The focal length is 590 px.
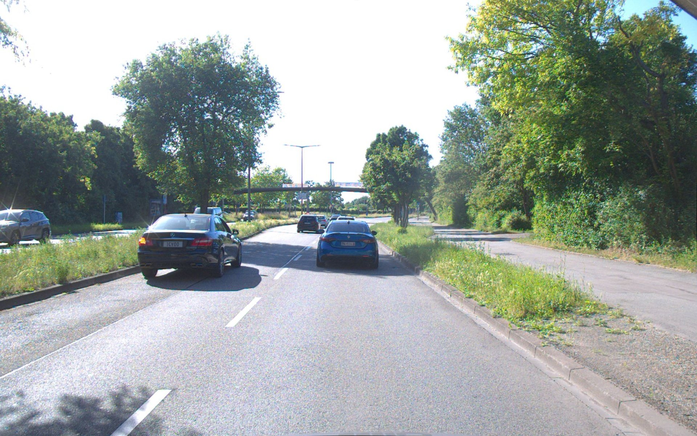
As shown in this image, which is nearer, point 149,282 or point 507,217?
point 149,282

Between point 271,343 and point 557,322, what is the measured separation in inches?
155

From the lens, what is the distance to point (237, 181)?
3086 cm

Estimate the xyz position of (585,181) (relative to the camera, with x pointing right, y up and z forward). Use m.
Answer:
(8.63, 1.17, 21.85)

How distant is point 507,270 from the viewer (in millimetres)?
12646

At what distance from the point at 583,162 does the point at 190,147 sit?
56.5 feet

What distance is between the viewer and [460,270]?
13.1m

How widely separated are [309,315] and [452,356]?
324 centimetres

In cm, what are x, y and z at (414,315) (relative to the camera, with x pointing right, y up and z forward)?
(96, -153, 937)

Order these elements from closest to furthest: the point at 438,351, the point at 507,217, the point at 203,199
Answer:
the point at 438,351, the point at 203,199, the point at 507,217

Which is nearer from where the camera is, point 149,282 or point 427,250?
point 149,282

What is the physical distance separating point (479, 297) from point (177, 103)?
2168cm

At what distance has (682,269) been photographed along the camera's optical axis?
1432 centimetres

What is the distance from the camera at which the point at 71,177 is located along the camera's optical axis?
61.0 meters

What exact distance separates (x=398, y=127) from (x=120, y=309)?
68.0 m

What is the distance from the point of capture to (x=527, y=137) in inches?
952

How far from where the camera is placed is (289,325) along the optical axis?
828 cm

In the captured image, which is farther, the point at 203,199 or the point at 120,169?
the point at 120,169

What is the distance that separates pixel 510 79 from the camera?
19581mm

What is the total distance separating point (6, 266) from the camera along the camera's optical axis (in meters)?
12.1

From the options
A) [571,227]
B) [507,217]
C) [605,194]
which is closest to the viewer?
[605,194]

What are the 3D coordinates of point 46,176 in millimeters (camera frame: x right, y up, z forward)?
(-25165, 3000, 47893)

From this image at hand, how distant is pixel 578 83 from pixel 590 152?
1.95 m
